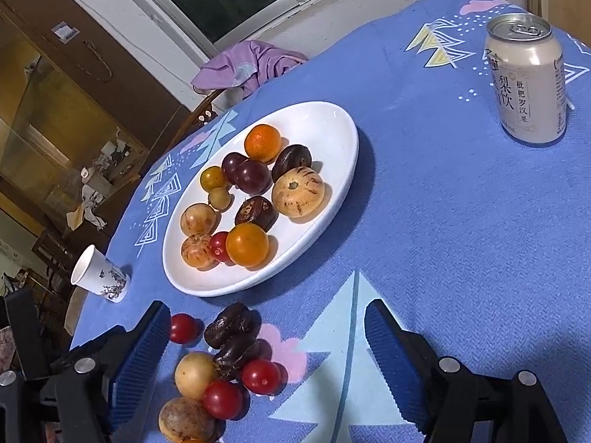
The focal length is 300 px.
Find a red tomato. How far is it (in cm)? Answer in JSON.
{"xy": [222, 397], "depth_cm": 19.2}
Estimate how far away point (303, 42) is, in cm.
116.7
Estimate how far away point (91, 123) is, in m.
1.17
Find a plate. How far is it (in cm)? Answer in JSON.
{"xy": [322, 126], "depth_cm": 32.2}
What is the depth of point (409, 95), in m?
0.29
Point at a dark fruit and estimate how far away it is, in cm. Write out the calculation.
Location: (295, 155)
Endpoints: (272, 167), (309, 151)
Size in pixels = √((309 - 272)² + (167 - 151)²) = 40 px
Real size ≈ 3.9 cm
Depth = focal length × real size / size in pixels = 300 × 3.9 / 40 = 29.2 cm
